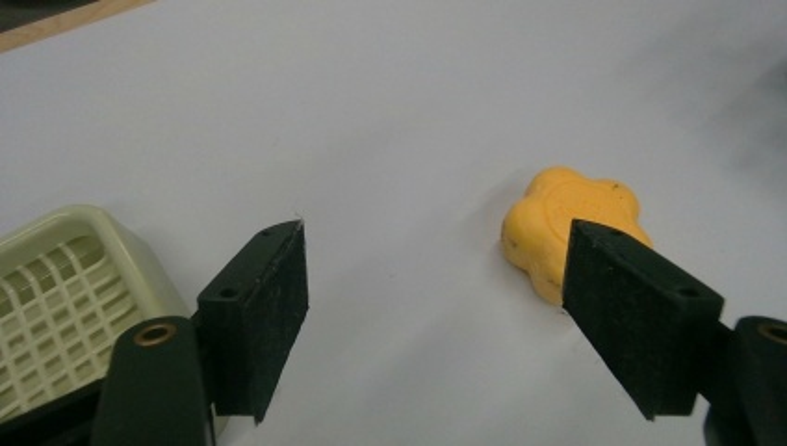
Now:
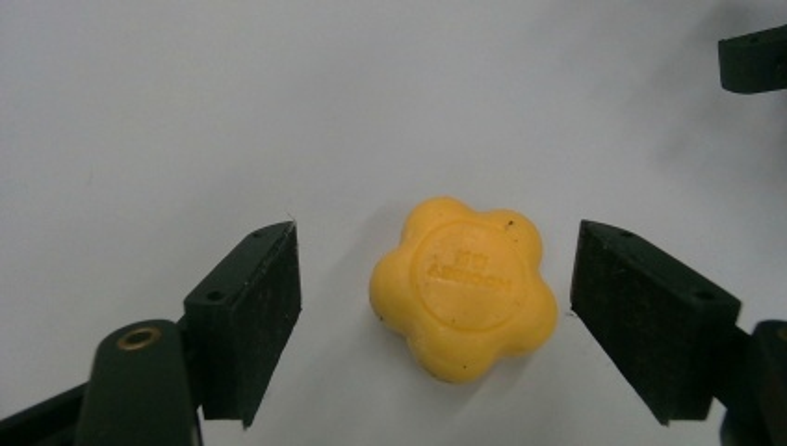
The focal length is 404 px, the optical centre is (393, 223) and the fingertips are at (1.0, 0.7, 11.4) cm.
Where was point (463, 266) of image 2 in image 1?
[581, 210]
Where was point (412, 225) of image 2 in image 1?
[541, 181]
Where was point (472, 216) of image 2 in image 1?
[586, 180]
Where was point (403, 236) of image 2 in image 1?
[532, 189]
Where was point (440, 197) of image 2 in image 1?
[561, 166]
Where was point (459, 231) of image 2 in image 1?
[577, 187]
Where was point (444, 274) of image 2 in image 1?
[568, 213]
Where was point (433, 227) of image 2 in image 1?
[558, 182]
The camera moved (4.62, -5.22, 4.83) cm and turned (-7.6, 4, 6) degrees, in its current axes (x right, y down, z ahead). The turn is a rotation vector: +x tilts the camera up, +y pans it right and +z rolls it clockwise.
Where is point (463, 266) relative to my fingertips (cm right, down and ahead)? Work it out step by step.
In image 1: (581, 210)
Lens distortion: small
With the camera's turn undone = (581, 210) rotated by (7.6, -4, -6) degrees = (545, 139)
Parallax in y = 139 - 266 = -127 px
Pixels from centre = 139 - 223 = -84 px
Depth = (focal length × move down - pixels from centre × move ahead) / parallax = (404 × (-5.22) - (-84) × 4.83) / (-127) = (-2108.88 - (-405.72)) / (-127) = -1703.16 / (-127) = 13.4 cm
Right of the camera = (x - centre x) × depth / focal length = (463 - 393) × 13.4 / 404 = 2.3 cm
Down from the camera = (y - centre y) × depth / focal length = (266 - 223) × 13.4 / 404 = 1.4 cm
From the fingertips = (right, down, depth) - fingertips = (2.3, 1.4, 13.4) - (1.0, 0.7, 11.4) = (1.3, 0.7, 2.0) cm
Between the fingers? no
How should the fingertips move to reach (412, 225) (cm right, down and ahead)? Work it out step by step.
In image 1: (541, 181)
Lens distortion: small
With the camera's turn undone = (541, 181) rotated by (7.6, -4, -6) degrees = (505, 113)
Parallax in y = 113 - 225 = -112 px
Pixels from centre = 113 - 223 = -110 px
Depth = (focal length × move down - pixels from centre × move ahead) / parallax = (404 × (-5.22) - (-110) × 4.83) / (-112) = (-2108.88 - (-531.3)) / (-112) = -1577.58 / (-112) = 14.1 cm
Right of the camera = (x - centre x) × depth / focal length = (412 - 393) × 14.1 / 404 = 0.7 cm
Down from the camera = (y - centre y) × depth / focal length = (225 - 223) × 14.1 / 404 = 0.1 cm
From the fingertips = (right, down, depth) - fingertips = (0.7, 0.1, 14.1) - (1.0, 0.7, 11.4) = (-0.3, -0.6, 2.7) cm
Between the fingers? no
